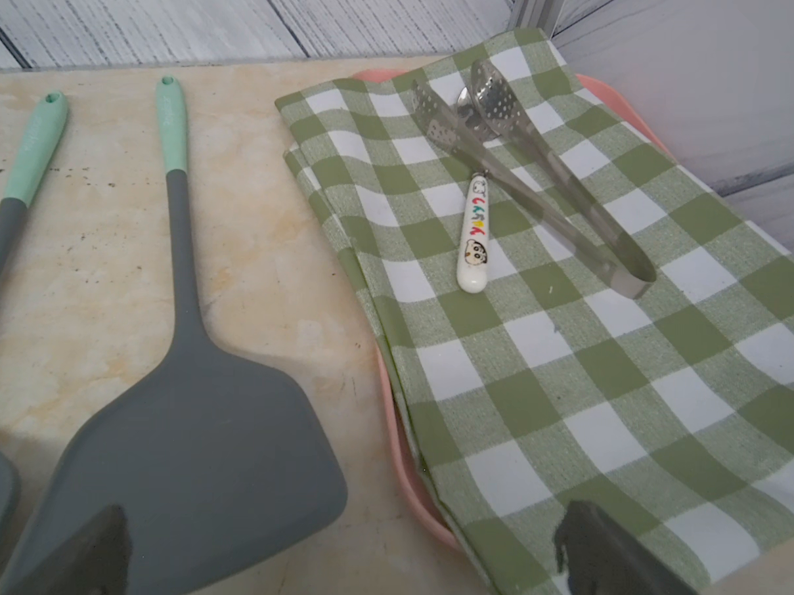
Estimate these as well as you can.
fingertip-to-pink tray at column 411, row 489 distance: 7.4 cm
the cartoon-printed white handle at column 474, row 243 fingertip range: 15.5 cm
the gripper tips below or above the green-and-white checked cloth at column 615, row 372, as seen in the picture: below
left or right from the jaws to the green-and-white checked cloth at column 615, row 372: right
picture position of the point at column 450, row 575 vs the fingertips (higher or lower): lower
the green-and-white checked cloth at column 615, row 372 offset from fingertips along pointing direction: 9.1 cm
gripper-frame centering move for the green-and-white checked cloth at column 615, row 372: 11.4 cm to the right; 3.9 cm down
